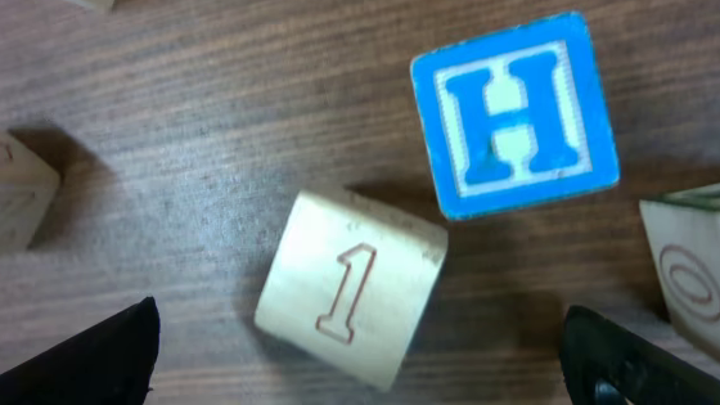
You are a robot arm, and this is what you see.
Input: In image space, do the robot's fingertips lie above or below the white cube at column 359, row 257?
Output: below
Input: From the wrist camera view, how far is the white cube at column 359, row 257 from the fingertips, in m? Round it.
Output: 0.02 metres
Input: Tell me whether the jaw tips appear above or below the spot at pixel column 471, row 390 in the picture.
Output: above
